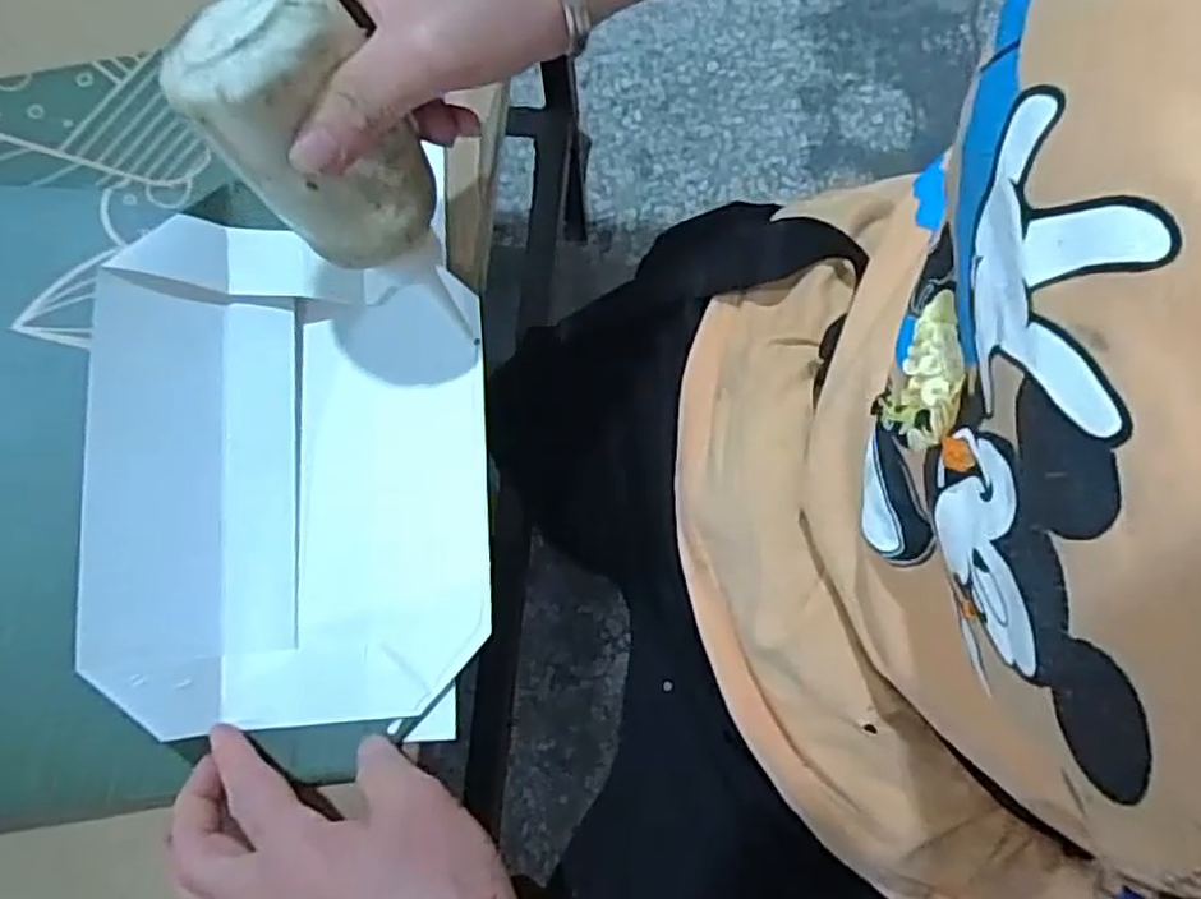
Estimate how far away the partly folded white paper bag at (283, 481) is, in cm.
36.9
